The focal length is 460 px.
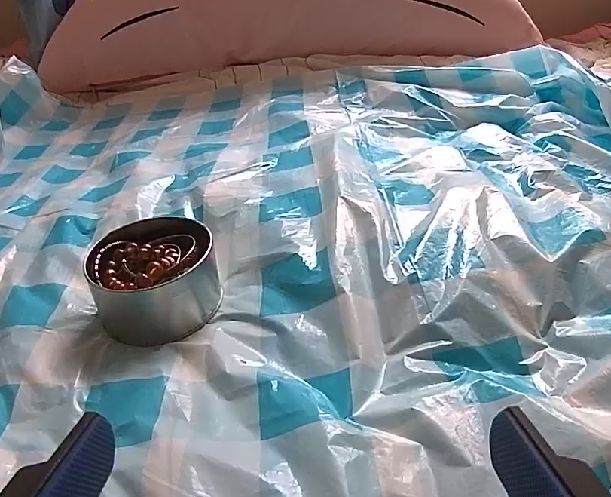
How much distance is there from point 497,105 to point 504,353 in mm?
495

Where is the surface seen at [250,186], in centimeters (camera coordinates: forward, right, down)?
(46.2, -5.5, -6.3)

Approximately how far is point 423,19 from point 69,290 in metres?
0.839

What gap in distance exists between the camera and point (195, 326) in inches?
12.51

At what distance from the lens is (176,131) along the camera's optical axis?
0.703 metres

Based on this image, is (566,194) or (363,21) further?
(363,21)

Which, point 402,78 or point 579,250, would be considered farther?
point 402,78

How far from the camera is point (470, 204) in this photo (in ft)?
1.207

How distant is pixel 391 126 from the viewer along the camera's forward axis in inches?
23.95

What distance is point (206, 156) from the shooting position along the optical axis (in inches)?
22.81

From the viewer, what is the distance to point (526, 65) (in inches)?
27.38

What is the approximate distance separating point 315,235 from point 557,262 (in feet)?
0.614

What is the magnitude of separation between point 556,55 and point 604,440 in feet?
2.263

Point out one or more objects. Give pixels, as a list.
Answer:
- brown beaded string [144,259]

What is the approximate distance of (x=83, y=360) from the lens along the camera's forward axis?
0.287 meters

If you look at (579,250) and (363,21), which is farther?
(363,21)

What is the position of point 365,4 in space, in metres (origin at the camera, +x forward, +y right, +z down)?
(0.856, 0.123, -0.505)

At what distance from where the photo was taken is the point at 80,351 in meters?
0.294
